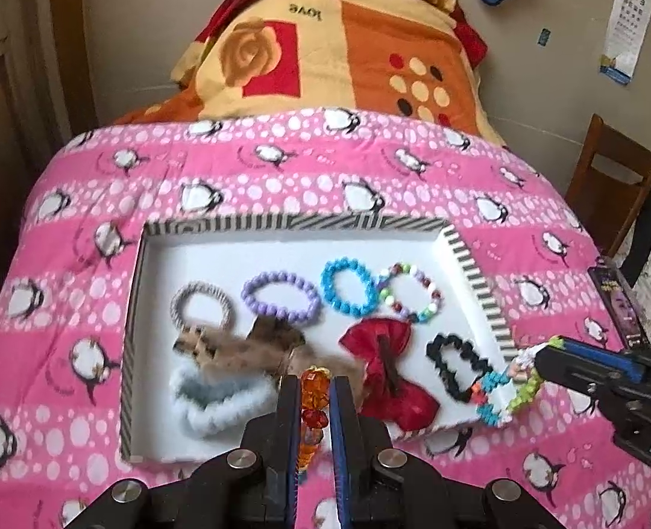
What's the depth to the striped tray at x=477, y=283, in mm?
364
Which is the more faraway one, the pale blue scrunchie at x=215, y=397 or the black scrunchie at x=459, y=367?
black scrunchie
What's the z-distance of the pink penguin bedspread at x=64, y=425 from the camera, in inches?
8.7
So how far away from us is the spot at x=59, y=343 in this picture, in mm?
263
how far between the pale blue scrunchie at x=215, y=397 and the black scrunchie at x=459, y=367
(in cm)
22.0
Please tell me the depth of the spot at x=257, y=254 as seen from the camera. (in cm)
37.2
